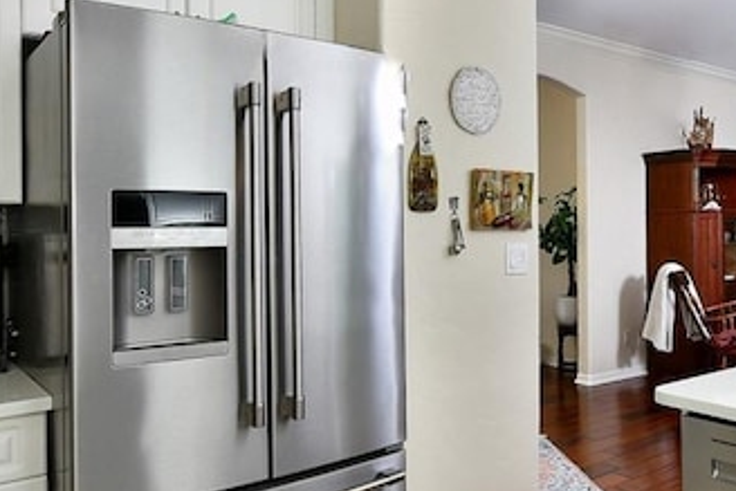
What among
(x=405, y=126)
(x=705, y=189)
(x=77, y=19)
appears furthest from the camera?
(x=705, y=189)

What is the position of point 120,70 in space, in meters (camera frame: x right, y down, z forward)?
(-0.55, -0.39, 1.56)

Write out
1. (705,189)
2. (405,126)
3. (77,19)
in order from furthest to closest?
(705,189)
(405,126)
(77,19)

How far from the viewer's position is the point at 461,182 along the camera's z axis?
2.38m

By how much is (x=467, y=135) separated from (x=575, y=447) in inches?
94.1

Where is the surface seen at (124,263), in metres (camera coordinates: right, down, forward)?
(-0.56, 0.04, 1.65)

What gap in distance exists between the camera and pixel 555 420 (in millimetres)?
4565

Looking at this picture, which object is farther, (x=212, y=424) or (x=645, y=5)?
(x=645, y=5)

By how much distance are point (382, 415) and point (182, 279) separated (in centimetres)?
68

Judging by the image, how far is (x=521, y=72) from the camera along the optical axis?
2523mm

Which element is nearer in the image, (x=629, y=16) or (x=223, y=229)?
(x=223, y=229)

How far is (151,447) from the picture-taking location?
1.63 metres

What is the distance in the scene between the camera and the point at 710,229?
17.4 feet

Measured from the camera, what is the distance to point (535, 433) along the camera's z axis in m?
2.61

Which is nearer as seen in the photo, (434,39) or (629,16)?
(434,39)

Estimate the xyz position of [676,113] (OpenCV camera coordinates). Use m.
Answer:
(2.68, -1.15, 6.01)

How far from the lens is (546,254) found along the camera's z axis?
616 centimetres

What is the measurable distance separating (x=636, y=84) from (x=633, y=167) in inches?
27.0

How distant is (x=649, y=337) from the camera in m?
4.67

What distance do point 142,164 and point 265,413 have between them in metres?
0.66

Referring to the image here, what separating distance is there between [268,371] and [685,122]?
216 inches

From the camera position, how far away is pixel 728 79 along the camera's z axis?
21.1ft

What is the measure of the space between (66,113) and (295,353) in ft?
2.50
